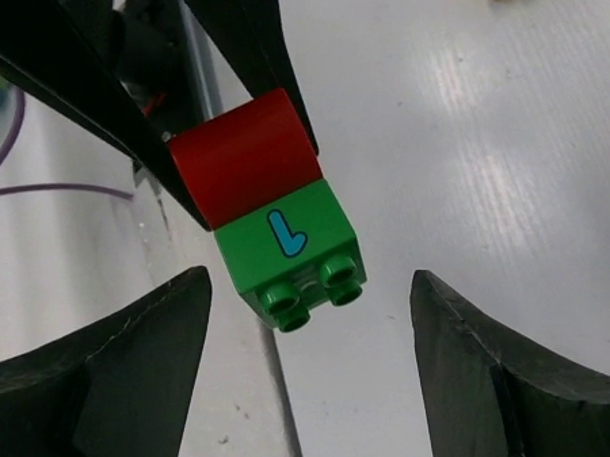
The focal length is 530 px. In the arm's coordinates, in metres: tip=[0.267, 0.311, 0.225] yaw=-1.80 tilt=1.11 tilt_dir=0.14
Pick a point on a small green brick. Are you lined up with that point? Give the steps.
Small green brick: at (292, 252)
Going straight down, the gripper lands at: (309, 278)
Offset right in the image ≈ 0.011 m (measured parallel to the ground, though from here the point appears left of the landing spot)
Offset up in the image ≈ 0.007 m
Image right, in the arm's axes = (cos(yaw), sin(yaw)) = (cos(-1.80), sin(-1.80)) = (-0.227, -0.974)
Image up, in the arm's axes = (-sin(yaw), cos(yaw)) = (0.974, -0.227)
Move = offset right × image right + offset up × image up = 0.011 × (-0.227, -0.974) + 0.007 × (0.974, -0.227) = (0.004, -0.012) m
Goal = tip + move = (0.267, 0.311) + (0.004, -0.012) = (0.271, 0.299) m
Distance to move = √(0.004² + (-0.012)²) = 0.013 m
Lined up (within 0.02 m)? 0.013 < 0.02, so yes
